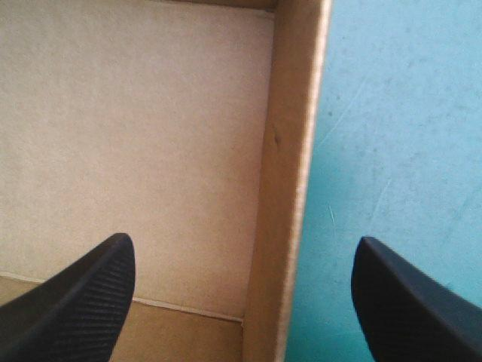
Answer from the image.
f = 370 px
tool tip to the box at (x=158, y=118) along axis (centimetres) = 11
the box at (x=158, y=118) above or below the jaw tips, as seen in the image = above
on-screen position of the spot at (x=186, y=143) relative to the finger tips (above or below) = above
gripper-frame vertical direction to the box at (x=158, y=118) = up
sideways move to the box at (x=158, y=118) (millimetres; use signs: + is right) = -49
